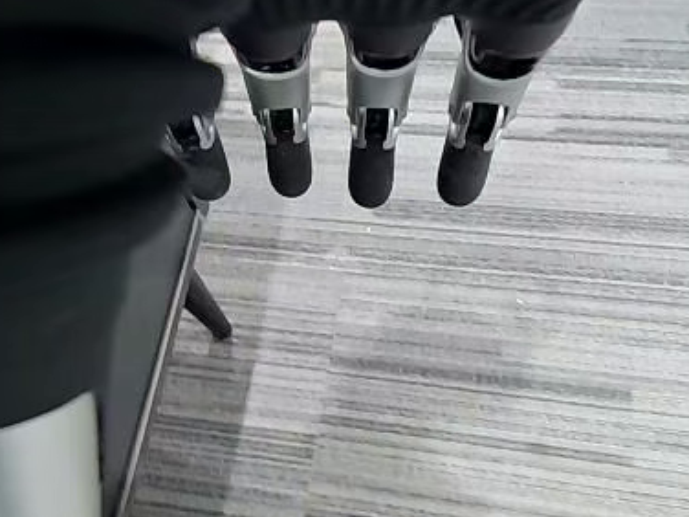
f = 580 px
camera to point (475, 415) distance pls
0.601 m

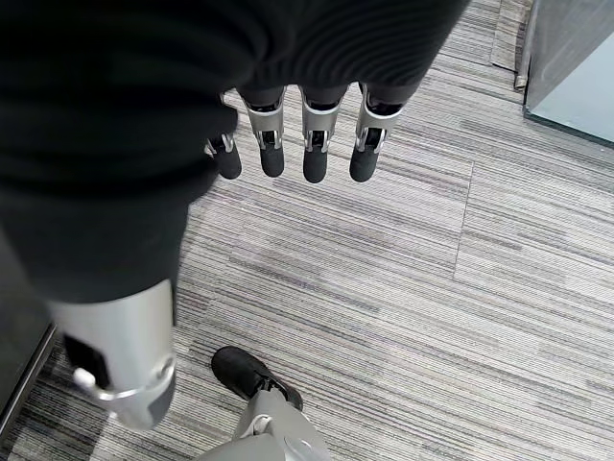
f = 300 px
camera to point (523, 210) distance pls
0.658 m

